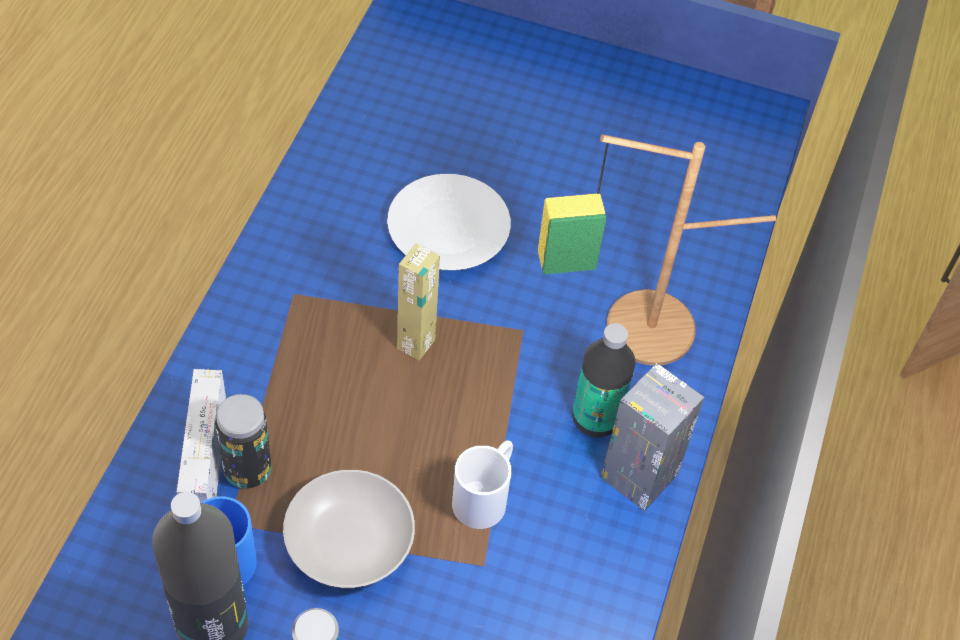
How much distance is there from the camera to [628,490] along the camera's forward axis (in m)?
1.922

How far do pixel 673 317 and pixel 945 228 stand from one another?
1.584 metres

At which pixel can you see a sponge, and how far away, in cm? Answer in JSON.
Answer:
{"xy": [571, 233], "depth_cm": 181.9}

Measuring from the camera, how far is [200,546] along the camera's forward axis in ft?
5.170

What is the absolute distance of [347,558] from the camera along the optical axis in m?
1.860

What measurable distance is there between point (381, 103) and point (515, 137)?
0.719 ft

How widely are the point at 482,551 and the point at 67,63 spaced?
217.6 centimetres

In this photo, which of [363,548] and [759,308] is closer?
[363,548]

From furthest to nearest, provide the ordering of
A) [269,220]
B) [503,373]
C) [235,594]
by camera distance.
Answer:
[269,220]
[503,373]
[235,594]

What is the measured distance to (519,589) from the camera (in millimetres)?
1854

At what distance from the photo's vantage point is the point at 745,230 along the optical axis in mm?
2212

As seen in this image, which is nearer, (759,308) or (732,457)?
(732,457)

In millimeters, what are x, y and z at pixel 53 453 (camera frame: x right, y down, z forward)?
(-858, 268, 2960)

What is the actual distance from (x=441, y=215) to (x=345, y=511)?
51.0cm

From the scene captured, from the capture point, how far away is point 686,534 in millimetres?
2938

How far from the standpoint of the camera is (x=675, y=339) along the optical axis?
2072 millimetres

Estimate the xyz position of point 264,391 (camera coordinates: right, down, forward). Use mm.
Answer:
(-293, 97, 2000)

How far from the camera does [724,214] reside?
2.228 m
